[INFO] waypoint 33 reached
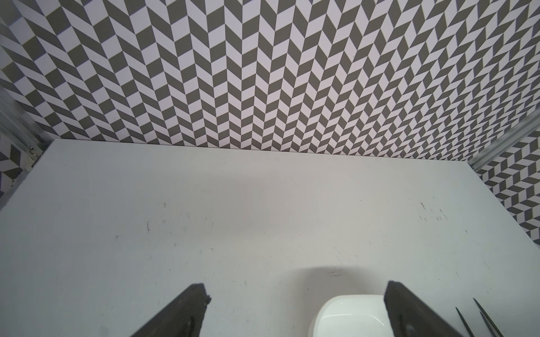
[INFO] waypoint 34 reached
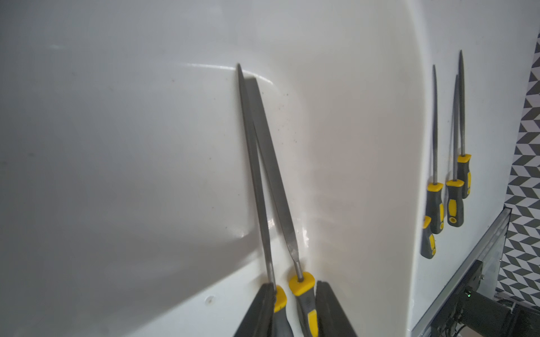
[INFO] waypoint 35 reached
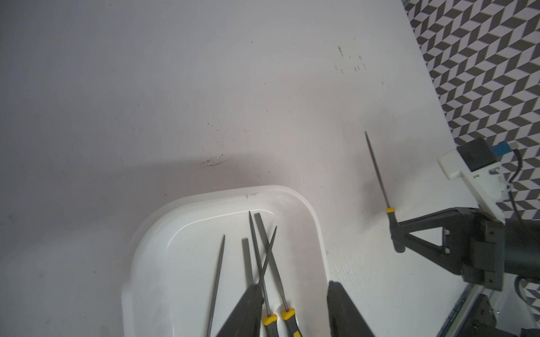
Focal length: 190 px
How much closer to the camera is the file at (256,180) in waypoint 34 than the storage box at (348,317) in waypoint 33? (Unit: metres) 0.207 m
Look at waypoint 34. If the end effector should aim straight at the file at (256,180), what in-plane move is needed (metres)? left by 0.013 m, up by 0.039 m
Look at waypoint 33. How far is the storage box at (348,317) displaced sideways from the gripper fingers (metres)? right by 0.111 m
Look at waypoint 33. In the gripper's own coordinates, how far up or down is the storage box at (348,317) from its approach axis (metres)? down by 0.247 m
